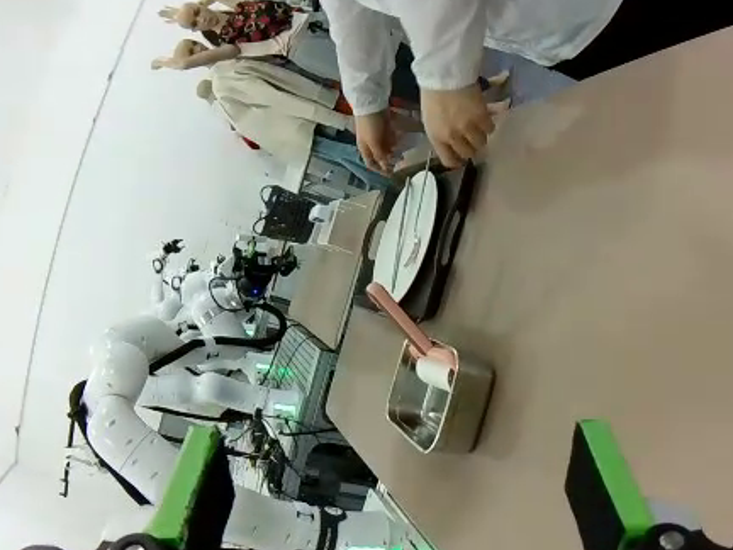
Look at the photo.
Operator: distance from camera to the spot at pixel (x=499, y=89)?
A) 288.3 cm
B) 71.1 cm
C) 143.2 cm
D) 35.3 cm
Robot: A
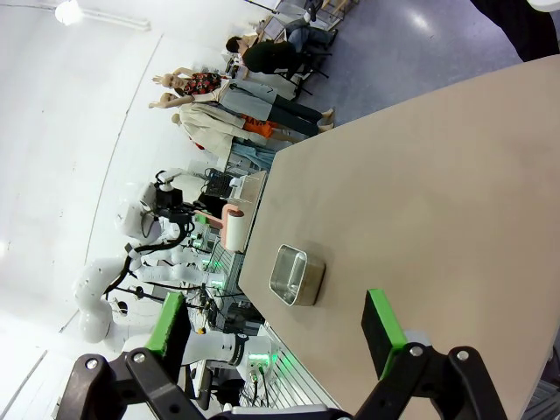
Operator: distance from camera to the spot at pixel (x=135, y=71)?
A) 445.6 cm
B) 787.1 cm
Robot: A
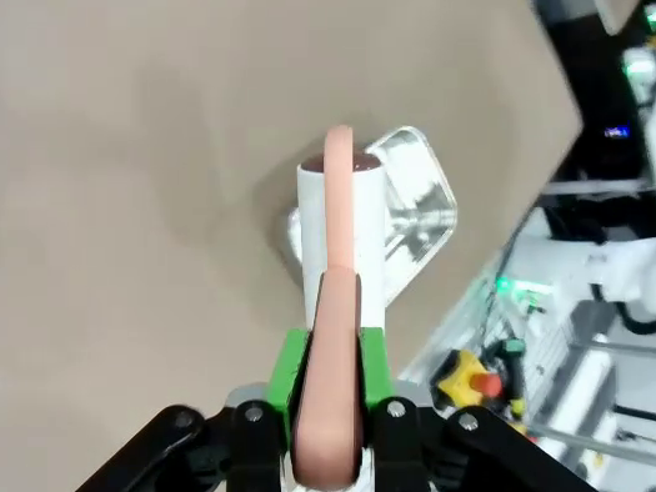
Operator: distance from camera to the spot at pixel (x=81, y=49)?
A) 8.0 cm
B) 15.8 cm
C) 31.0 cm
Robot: C
